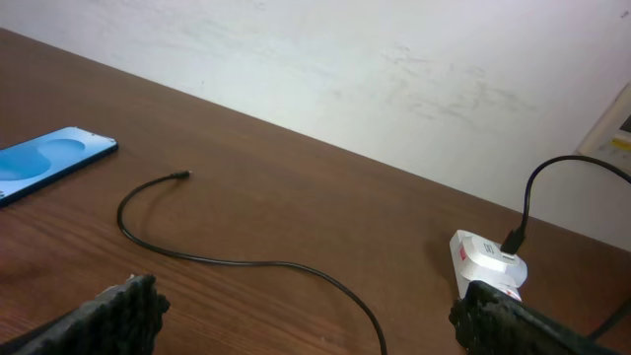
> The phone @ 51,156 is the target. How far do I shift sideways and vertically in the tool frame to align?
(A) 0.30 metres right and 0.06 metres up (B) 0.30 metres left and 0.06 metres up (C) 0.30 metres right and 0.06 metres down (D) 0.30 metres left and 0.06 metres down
D
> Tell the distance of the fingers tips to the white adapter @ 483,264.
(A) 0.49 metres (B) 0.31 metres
B
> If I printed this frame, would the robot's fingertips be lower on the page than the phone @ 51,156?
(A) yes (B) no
A
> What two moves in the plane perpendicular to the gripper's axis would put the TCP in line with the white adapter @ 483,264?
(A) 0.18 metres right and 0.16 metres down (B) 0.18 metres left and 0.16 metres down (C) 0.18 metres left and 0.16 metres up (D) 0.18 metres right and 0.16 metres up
A
